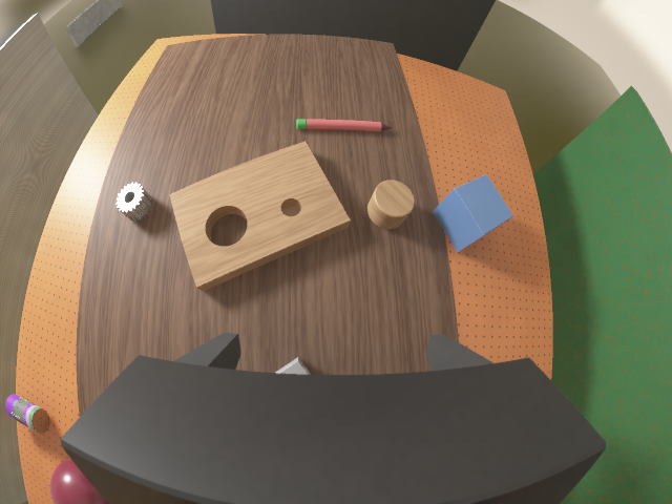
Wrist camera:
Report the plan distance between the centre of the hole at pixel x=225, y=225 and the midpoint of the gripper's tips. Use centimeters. 11.4
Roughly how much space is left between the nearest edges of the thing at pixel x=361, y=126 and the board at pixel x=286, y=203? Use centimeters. 2.5
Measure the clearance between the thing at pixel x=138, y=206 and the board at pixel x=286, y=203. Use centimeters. 2.4
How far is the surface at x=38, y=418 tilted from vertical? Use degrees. 4
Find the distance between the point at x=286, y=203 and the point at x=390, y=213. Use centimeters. 8.2
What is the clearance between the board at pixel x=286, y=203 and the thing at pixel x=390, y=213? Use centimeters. 2.1
